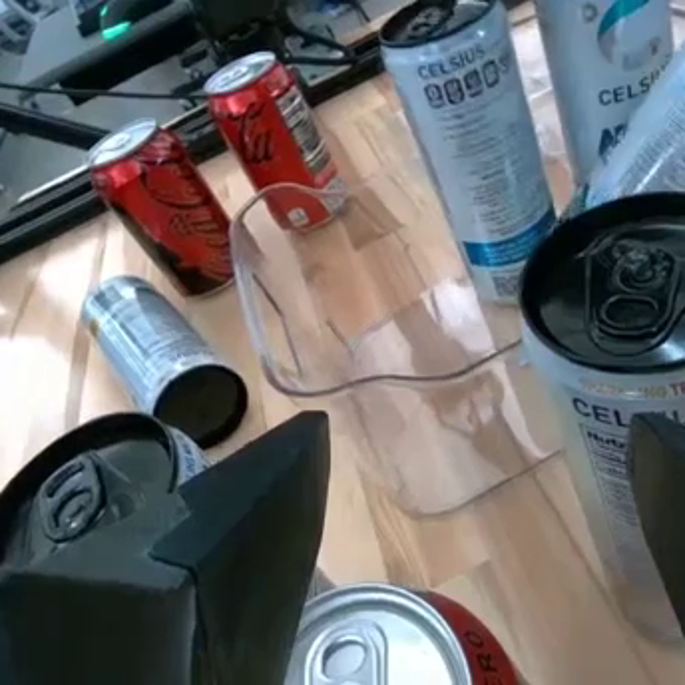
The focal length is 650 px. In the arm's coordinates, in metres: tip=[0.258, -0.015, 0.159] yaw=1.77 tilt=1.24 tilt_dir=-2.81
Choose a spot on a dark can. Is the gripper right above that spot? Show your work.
Dark can: pixel (90, 496)
Where the gripper would land: below the image
Gap right in the image ≈ -0.097 m
Gap up in the image ≈ 0.018 m
Image right, in the arm's axes = (cos(yaw), sin(yaw)) = (cos(1.77), sin(1.77)) = (-0.198, 0.980)
Image up, in the arm's axes = (-sin(yaw), cos(yaw)) = (-0.980, -0.198)
Move = gap right × image right + gap up × image up = -0.097 × (-0.198, 0.980) + 0.018 × (-0.980, -0.198) = (0.002, -0.099) m
New position = tip + move = (0.258, -0.015) + (0.002, -0.099) = (0.260, -0.114) m
Length of the move = √(0.002² + (-0.099)²) = 0.099 m
Lined up (within 0.02 m)? 0.099 ≥ 0.02, so no
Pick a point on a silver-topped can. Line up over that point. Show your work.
Silver-topped can: pixel (650, 297)
Where the gripper would land: below the image
Gap right in the image ≈ 0.036 m
Gap up in the image ≈ 0.036 m
Image right, in the arm's axes = (cos(yaw), sin(yaw)) = (cos(1.77), sin(1.77)) = (-0.198, 0.980)
Image up, in the arm's axes = (-sin(yaw), cos(yaw)) = (-0.980, -0.198)
Move = gap right × image right + gap up × image up = 0.036 × (-0.198, 0.980) + 0.036 × (-0.980, -0.198) = (-0.042, 0.028) m
New position = tip + move = (0.258, -0.015) + (-0.042, 0.028) = (0.216, 0.013) m
Length of the move = √((-0.042)² + 0.028²) = 0.050 m
Lined up already (within 0.02 m)? 0.050 ≥ 0.02, so no
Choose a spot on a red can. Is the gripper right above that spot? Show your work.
Red can: pixel (371, 648)
Where the gripper would land: below the image
Gap right in the image ≈ -0.038 m
Gap up in the image ≈ -0.012 m, ignoring height (the point only appears above the landing spot because of the viewpoint)
Image right, in the arm's axes = (cos(yaw), sin(yaw)) = (cos(1.77), sin(1.77)) = (-0.198, 0.980)
Image up, in the arm's axes = (-sin(yaw), cos(yaw)) = (-0.980, -0.198)
Move = gap right × image right + gap up × image up = -0.038 × (-0.198, 0.980) + (-0.012) × (-0.980, -0.198) = (0.019, -0.035) m
New position = tip + move = (0.258, -0.015) + (0.019, -0.035) = (0.277, -0.050) m
Length of the move = √(0.019² + (-0.035)²) = 0.040 m
Lined up (within 0.02 m)? 0.040 ≥ 0.02, so no
